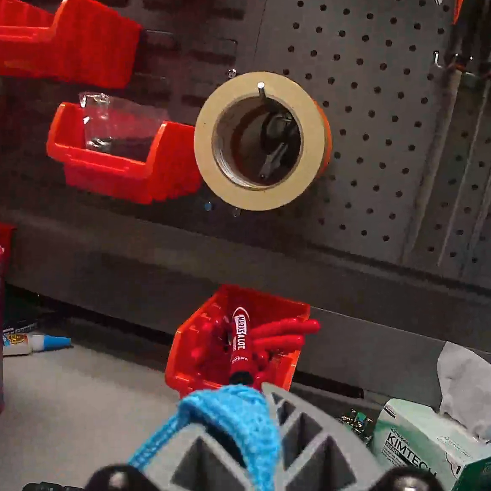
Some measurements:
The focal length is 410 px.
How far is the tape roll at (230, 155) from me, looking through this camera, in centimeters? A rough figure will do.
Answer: Depth: 40 cm.
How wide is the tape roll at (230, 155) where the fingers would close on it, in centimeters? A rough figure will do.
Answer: Close to 11 cm.
